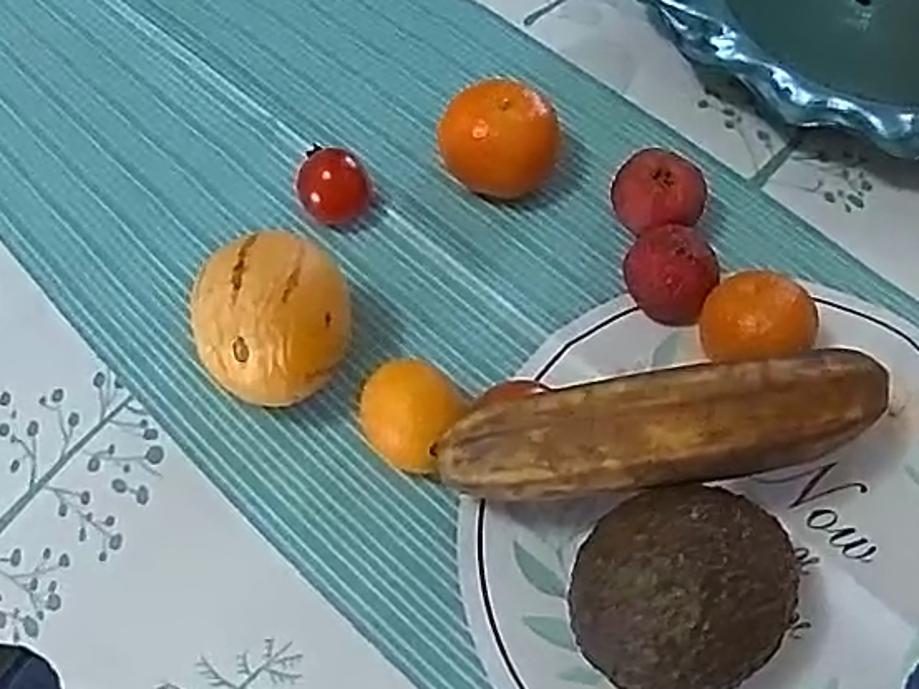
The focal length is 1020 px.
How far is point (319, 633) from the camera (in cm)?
30.3
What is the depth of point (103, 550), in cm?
31.5
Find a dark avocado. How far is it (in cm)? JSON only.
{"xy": [689, 595], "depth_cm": 24.9}
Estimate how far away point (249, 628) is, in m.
0.303
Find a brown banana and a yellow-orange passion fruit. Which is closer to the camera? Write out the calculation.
Brown banana: pixel (664, 425), depth ≈ 27.3 cm
Yellow-orange passion fruit: pixel (271, 317), depth ≈ 30.5 cm
Depths: 27.3 < 30.5
Closer to the camera: brown banana
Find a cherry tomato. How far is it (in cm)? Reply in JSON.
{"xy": [332, 185], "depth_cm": 36.5}
